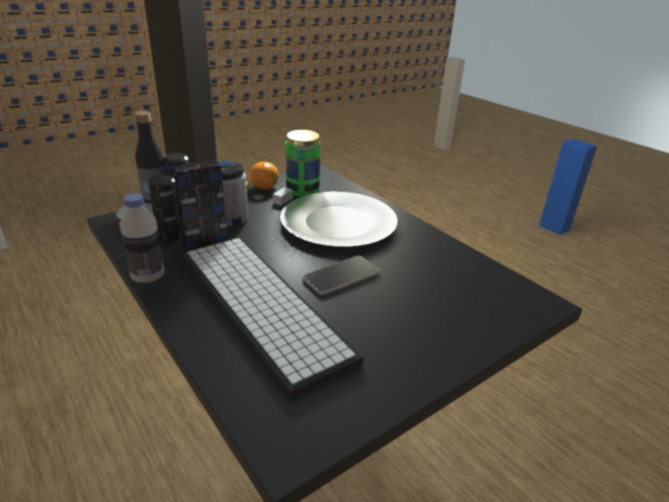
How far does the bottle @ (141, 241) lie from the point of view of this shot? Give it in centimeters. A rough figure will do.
88 centimetres
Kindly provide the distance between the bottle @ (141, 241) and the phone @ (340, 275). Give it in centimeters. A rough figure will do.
37 centimetres
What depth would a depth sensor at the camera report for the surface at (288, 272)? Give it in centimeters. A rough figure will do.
97 centimetres
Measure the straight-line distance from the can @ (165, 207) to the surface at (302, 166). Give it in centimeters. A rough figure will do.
36 centimetres
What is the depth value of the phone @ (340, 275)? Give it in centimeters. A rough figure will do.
95 centimetres
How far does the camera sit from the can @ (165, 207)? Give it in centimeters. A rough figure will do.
101 centimetres
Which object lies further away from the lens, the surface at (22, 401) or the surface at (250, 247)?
The surface at (22, 401)
